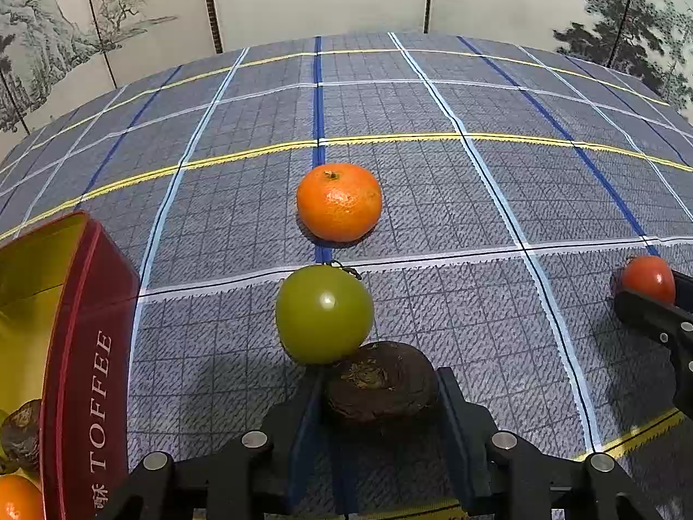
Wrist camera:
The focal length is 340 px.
The breadth of the tangerine @ (337, 197) is about 39 mm.
